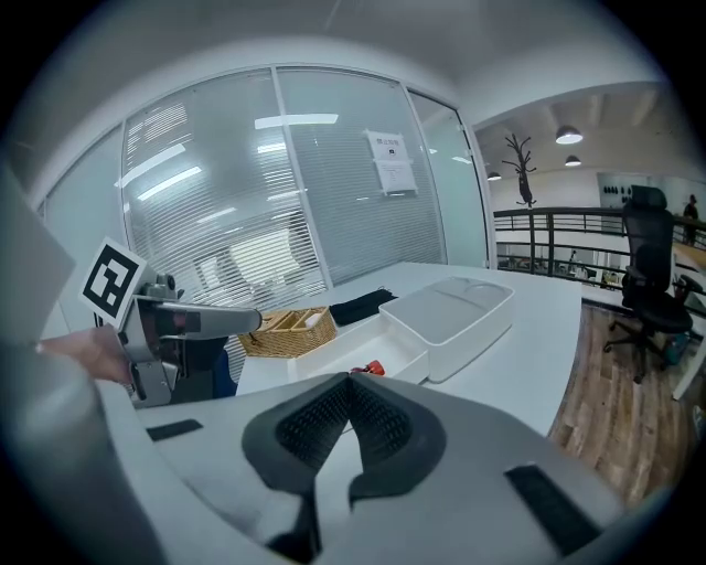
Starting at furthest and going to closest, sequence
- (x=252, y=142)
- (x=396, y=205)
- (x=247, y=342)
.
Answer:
(x=396, y=205), (x=252, y=142), (x=247, y=342)

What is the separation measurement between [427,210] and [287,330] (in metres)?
1.29

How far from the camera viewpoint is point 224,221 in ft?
2.29

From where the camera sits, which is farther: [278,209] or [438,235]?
[438,235]

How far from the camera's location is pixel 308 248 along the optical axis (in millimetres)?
899

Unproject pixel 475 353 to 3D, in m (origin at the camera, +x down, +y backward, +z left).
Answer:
(0.123, -0.246, -0.218)

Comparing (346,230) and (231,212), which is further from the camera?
(346,230)

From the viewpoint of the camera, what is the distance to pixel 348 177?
90.8 centimetres

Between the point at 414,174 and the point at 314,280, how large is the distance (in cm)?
106.2

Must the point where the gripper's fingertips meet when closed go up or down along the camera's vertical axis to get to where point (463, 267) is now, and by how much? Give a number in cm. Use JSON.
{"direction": "up", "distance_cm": 13.5}

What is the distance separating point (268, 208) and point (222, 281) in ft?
1.50

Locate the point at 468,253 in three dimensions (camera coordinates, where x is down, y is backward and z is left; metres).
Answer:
(-0.327, -1.523, -1.193)

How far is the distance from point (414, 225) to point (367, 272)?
508mm

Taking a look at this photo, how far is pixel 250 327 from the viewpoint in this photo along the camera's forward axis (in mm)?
149

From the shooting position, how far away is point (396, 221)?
108.7 centimetres

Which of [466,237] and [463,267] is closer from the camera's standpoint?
[463,267]

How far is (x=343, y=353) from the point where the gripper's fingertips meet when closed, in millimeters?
261

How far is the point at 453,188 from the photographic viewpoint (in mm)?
1314

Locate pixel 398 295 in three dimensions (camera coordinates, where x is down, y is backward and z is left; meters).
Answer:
(0.040, -0.622, -0.173)

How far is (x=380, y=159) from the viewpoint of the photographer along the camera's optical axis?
37.63 inches

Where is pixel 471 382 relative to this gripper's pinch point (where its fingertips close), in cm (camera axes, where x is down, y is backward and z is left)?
(10.3, -10.5, -19.6)

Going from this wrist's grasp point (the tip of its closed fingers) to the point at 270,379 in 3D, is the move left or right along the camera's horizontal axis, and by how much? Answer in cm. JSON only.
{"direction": "left", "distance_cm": 19.1}

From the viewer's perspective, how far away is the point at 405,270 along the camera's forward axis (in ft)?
2.96

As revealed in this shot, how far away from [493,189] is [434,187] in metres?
2.01

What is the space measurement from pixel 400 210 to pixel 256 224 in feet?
3.01

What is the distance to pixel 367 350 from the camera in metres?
0.35

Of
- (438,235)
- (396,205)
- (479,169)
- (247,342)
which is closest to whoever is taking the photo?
(247,342)
